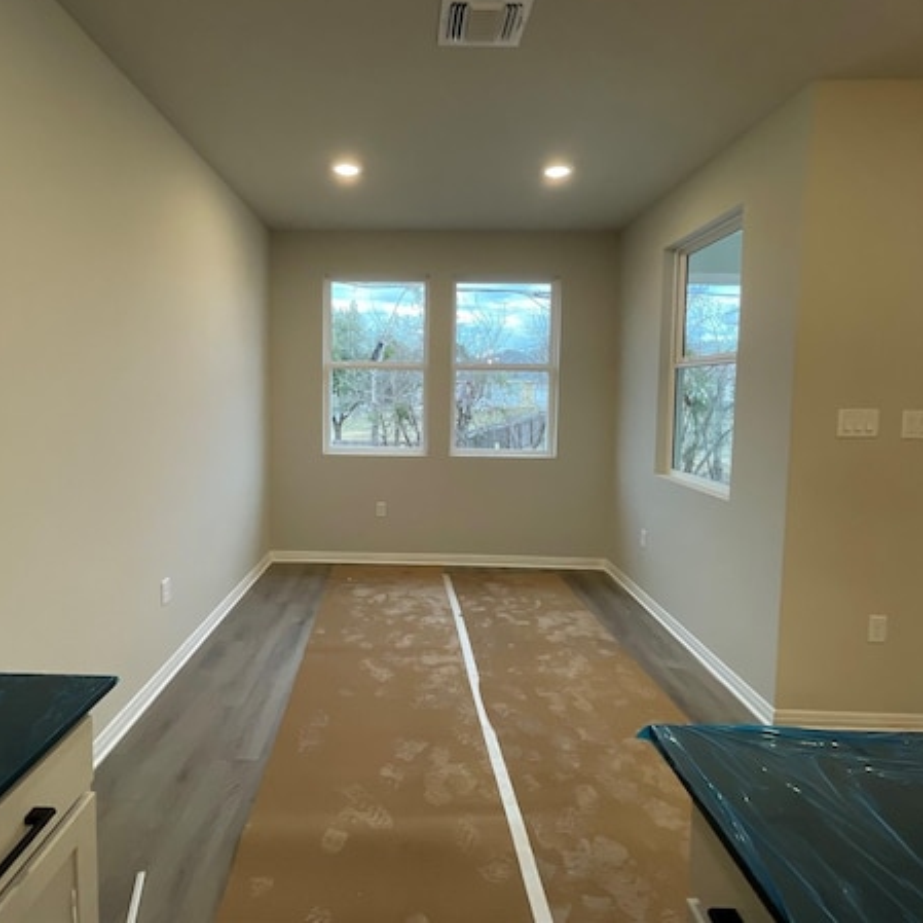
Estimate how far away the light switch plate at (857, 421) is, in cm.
245.5
